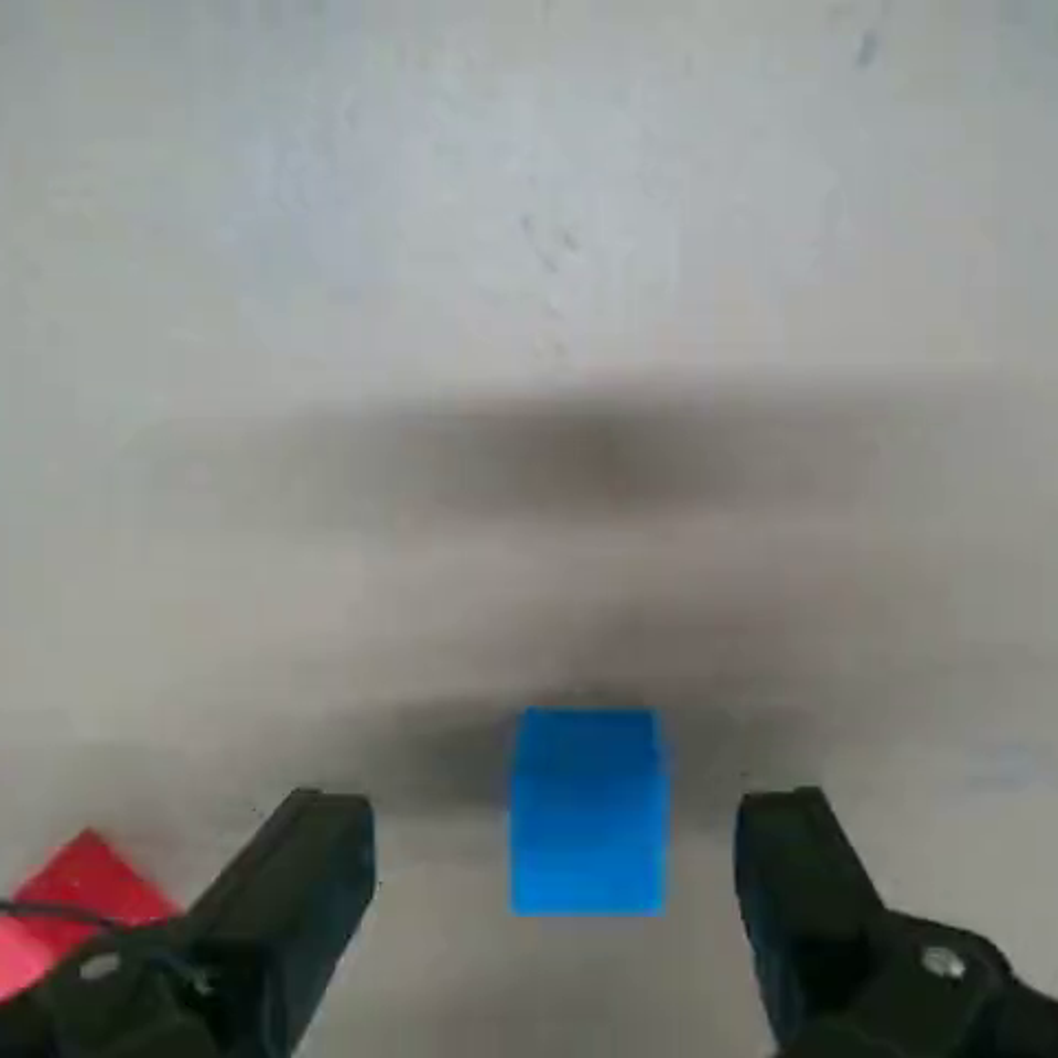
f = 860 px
<question>If the photo were rotated 180 degrees, would the blue magnetic block at (591, 770) be to the left or right of the red magnetic block at (3, 953)?</question>
<answer>left</answer>
<question>Suppose an object were set at the exact midpoint of the blue magnetic block at (591, 770) and the red magnetic block at (3, 953). Would it show up left of the blue magnetic block at (591, 770) in the image?</question>
<answer>yes</answer>
